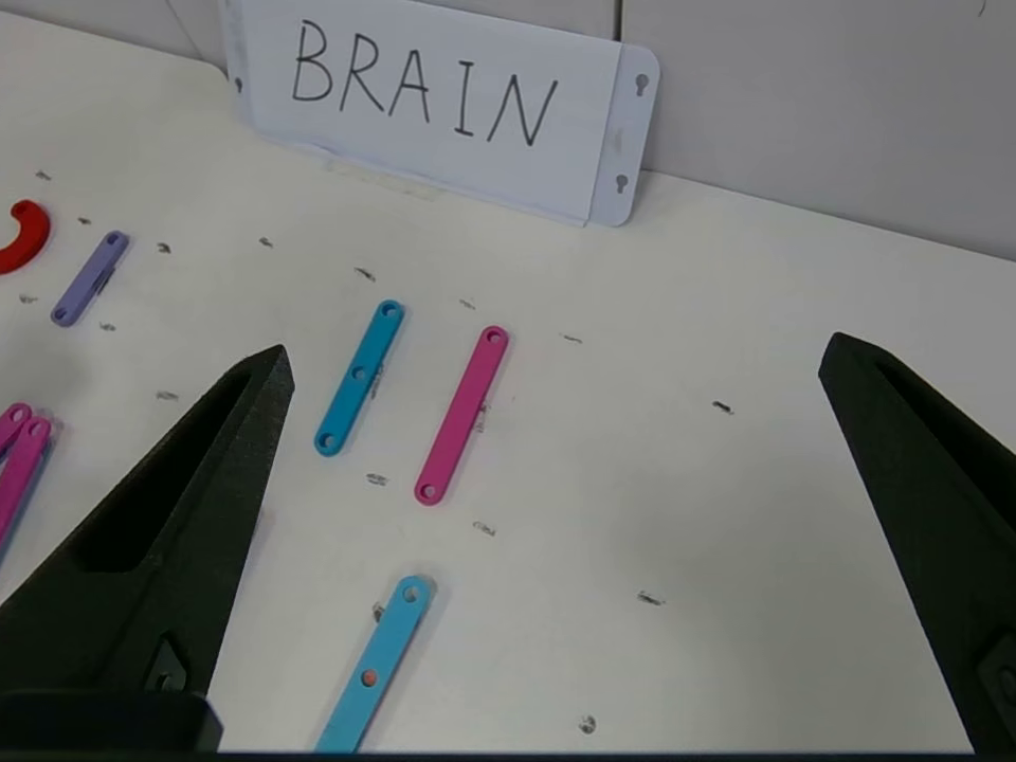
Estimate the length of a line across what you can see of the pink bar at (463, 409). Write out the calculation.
Real size: about 12.9 cm
Endpoints: (424, 504), (498, 327)
Apparent size = sqrt((498 - 424)^2 + (504 - 327)^2) = 192 px
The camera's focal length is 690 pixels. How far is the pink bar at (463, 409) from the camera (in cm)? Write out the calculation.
Distance = focal length * real size / apparent size = 690 * 12.9 / 192 = 46.4 cm
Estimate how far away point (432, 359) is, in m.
0.471
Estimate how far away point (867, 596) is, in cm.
37.8
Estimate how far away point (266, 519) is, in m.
0.438
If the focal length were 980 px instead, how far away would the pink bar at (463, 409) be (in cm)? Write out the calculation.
Distance = focal length * real size / apparent size = 980 * 12.9 / 192 = 65.8 cm
